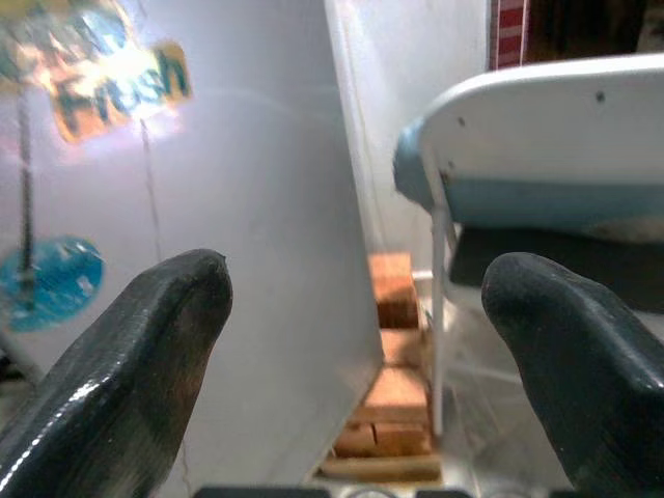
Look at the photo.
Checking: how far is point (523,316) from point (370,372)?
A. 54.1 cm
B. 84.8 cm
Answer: B. 84.8 cm
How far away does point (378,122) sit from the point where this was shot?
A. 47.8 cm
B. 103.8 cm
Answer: B. 103.8 cm
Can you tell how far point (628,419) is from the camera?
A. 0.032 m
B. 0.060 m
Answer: B. 0.060 m
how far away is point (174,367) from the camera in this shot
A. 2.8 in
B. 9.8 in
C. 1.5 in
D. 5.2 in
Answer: A. 2.8 in
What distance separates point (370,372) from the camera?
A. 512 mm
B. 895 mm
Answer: B. 895 mm
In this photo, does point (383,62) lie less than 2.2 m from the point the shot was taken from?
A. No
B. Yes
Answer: B. Yes
